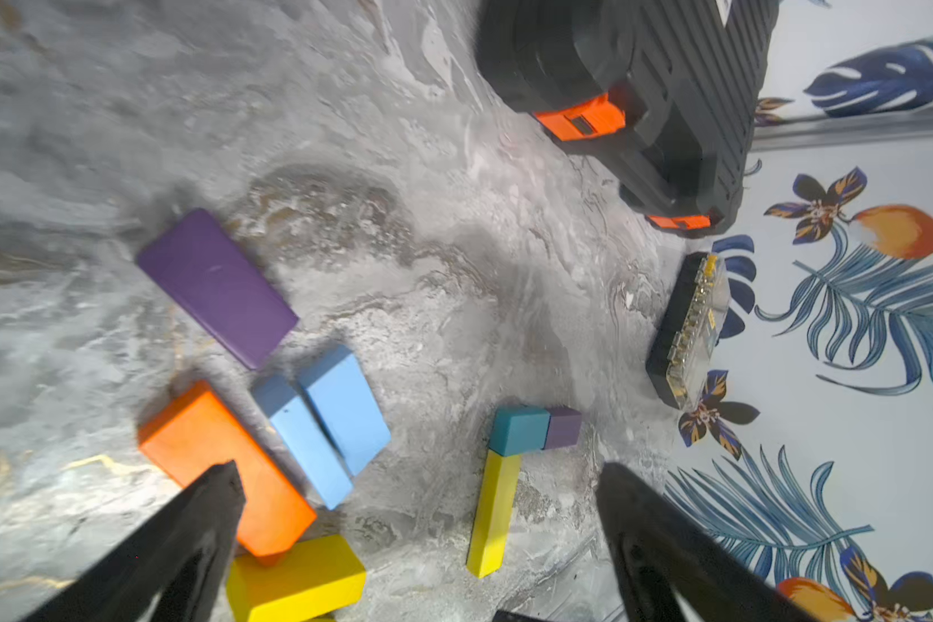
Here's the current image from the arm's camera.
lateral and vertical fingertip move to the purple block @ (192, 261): left: 8.5 cm and up: 2.8 cm
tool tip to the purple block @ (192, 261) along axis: 6.7 cm
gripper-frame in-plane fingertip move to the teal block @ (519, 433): right: 8.0 cm and down: 15.3 cm
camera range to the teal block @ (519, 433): 29.9 cm
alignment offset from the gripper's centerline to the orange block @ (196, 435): left: 8.8 cm and down: 3.3 cm
